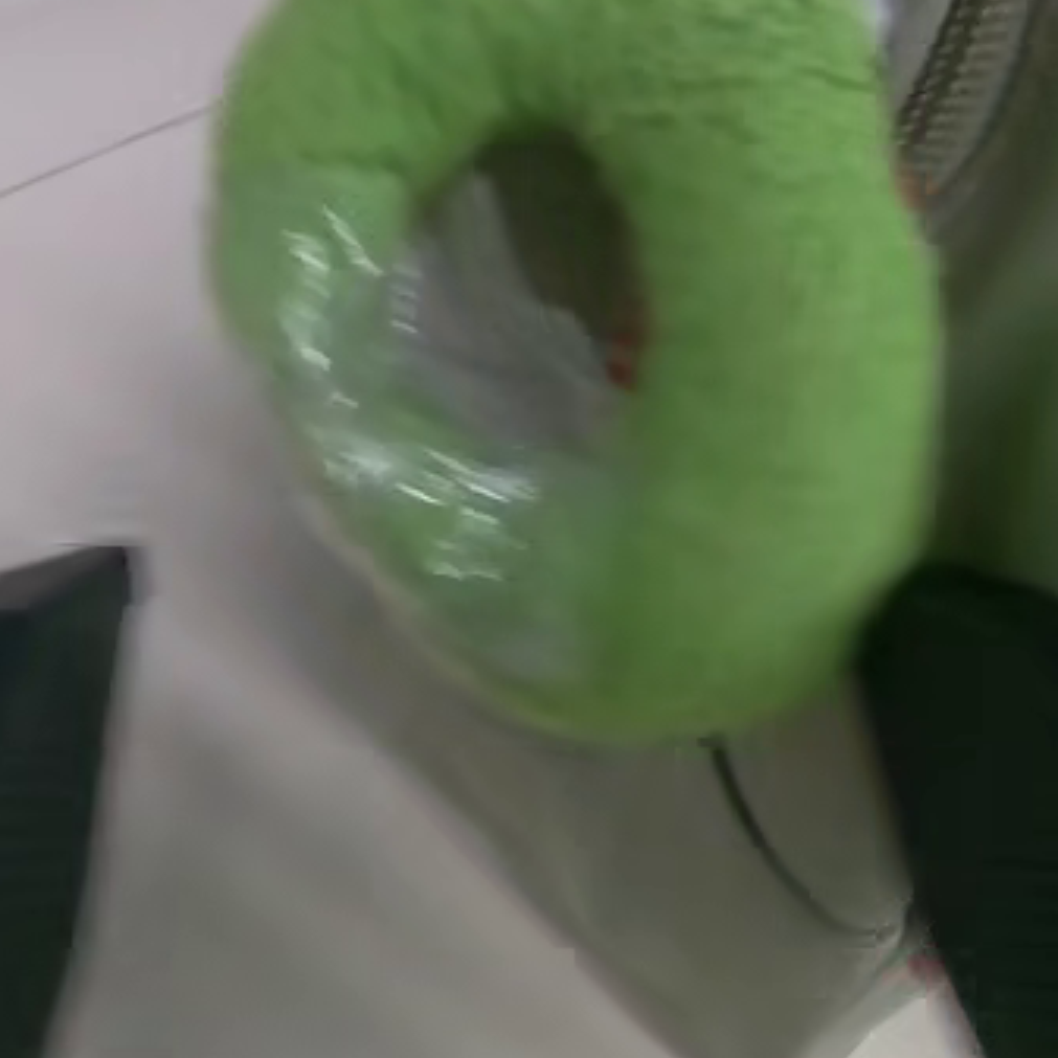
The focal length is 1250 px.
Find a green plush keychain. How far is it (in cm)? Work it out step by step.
Location: (670, 576)
Opposite edges: (270, 386), (909, 215)
Size in pixels = √((909 - 270)² + (386 - 215)²) = 661 px
Physical size ≈ 4.6 cm
Distance = focal length × physical size / size in pixels = 1250 × 4.6 / 661 = 8.7 cm
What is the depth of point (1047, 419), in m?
0.09
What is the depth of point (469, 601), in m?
0.09
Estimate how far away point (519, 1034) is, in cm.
17.6
